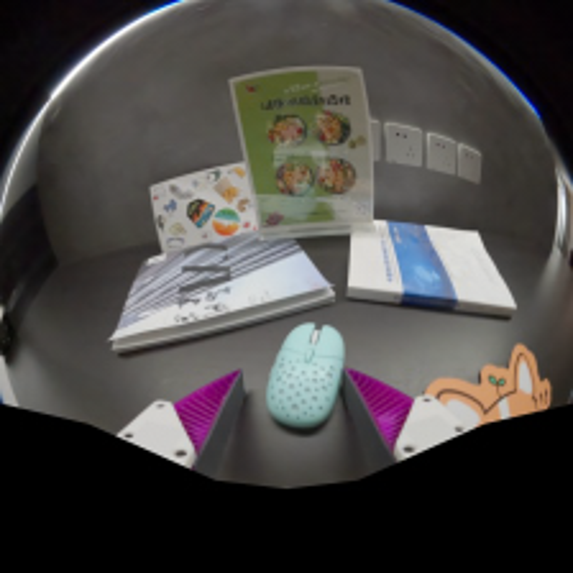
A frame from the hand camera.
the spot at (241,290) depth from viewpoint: 0.293 m
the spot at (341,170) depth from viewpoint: 0.325 m
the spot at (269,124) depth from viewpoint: 0.281 m
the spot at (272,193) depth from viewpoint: 0.357 m
